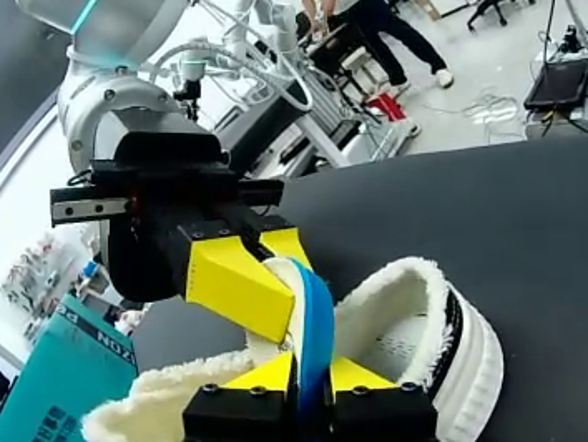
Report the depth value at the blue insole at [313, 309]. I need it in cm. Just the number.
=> 10.0
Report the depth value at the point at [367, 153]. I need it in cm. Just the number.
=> 176.6
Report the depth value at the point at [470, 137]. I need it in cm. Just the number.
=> 155.6
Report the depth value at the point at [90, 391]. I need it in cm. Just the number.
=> 33.4
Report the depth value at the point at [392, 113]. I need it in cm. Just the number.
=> 206.1
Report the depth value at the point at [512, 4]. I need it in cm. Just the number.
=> 223.7
